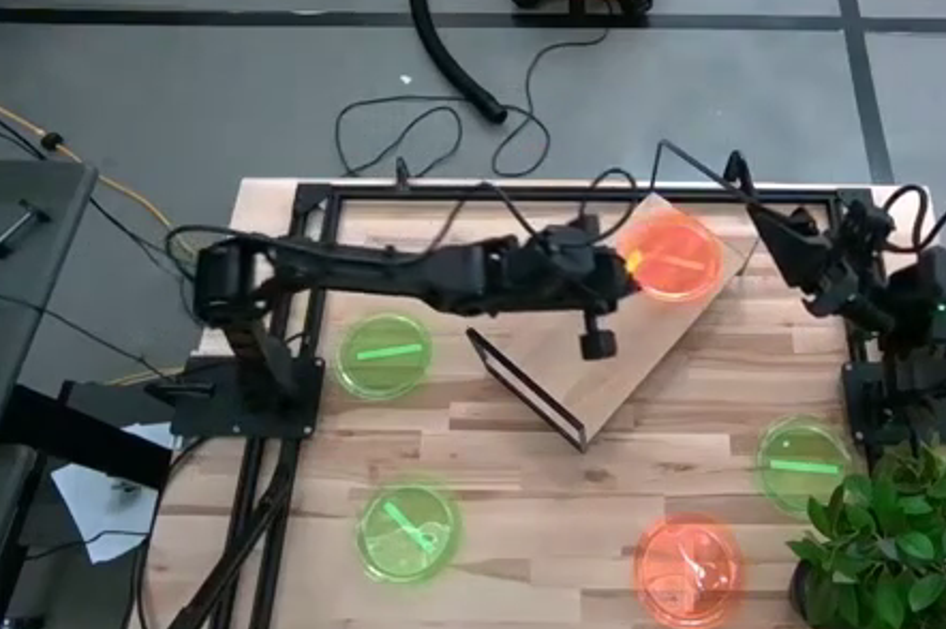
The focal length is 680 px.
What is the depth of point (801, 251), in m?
0.696
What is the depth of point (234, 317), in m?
0.692
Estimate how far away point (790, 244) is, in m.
0.693
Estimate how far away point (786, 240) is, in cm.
69.1
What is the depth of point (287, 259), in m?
0.671
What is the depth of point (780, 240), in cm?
69.2
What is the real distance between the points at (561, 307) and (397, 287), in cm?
20.1
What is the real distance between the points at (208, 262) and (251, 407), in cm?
32.3
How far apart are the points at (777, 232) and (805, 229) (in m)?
0.069
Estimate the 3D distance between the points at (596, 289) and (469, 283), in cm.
15.0
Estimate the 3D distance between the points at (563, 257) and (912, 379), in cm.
50.8
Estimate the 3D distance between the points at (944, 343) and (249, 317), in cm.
74.1
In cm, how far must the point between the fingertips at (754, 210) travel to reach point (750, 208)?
1.4
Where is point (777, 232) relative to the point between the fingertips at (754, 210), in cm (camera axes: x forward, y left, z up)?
-1.6, -1.9, -2.4
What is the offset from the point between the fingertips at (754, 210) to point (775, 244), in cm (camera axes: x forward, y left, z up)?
-1.2, -1.9, -3.6
